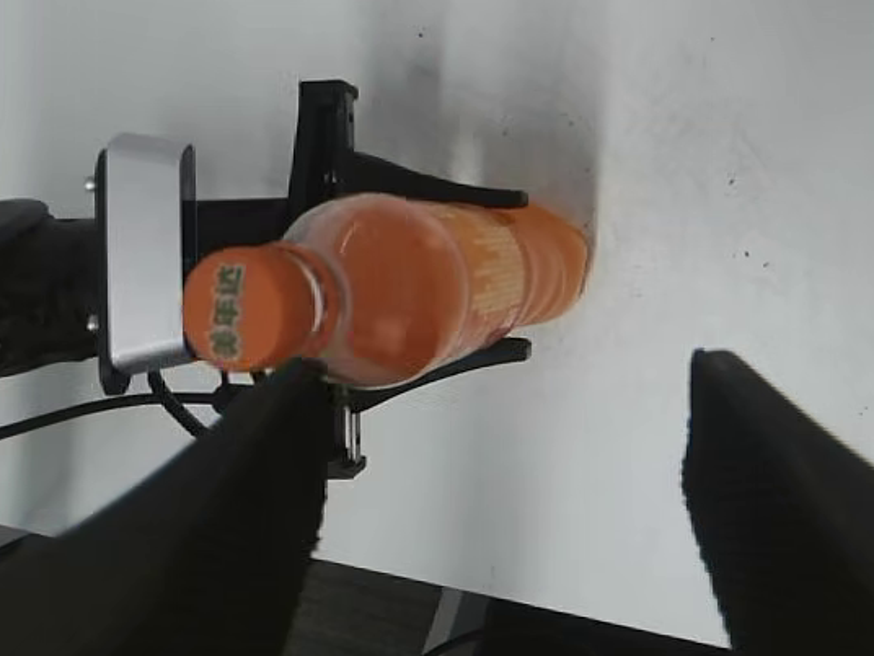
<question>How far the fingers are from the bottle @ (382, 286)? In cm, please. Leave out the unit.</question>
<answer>9.6</answer>
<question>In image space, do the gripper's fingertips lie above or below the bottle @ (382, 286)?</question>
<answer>below</answer>
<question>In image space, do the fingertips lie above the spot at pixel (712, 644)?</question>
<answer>yes</answer>
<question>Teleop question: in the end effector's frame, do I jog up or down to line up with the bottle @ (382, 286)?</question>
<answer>down</answer>
